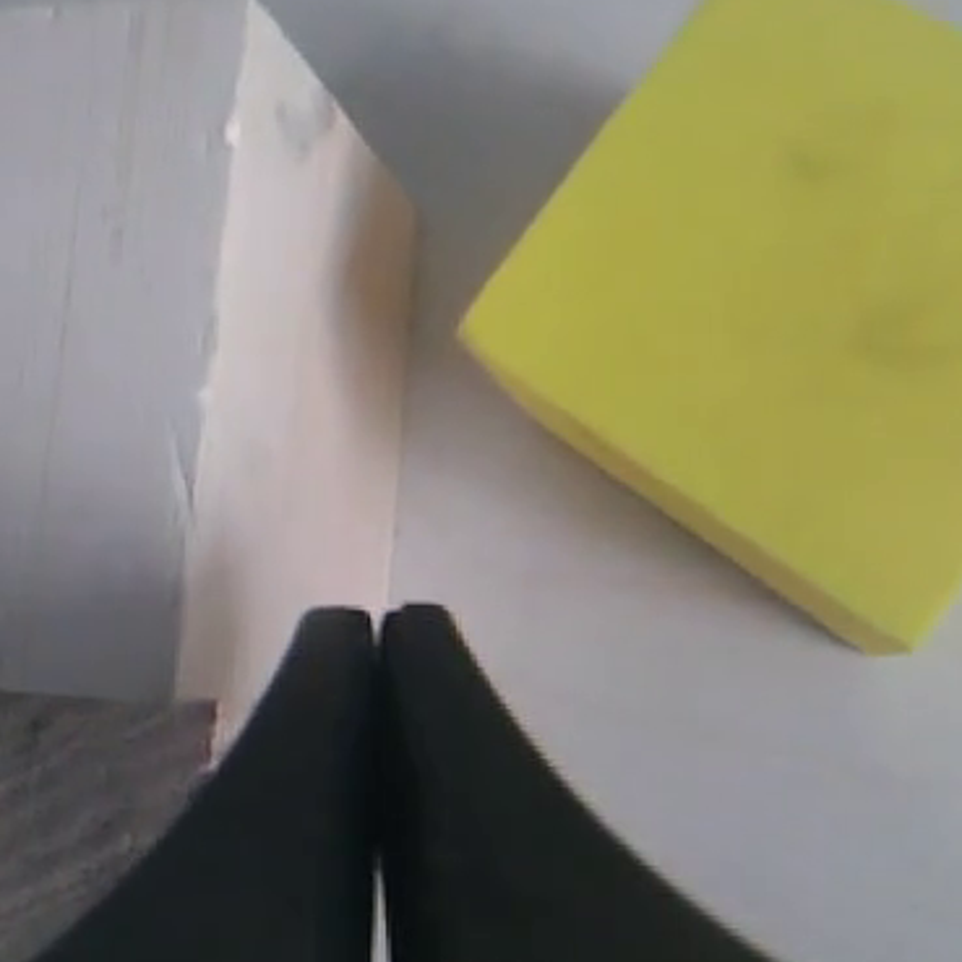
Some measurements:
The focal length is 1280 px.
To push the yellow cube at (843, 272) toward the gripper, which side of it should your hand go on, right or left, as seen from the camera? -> Right.
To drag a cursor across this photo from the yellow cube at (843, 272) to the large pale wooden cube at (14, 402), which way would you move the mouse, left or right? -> Left.
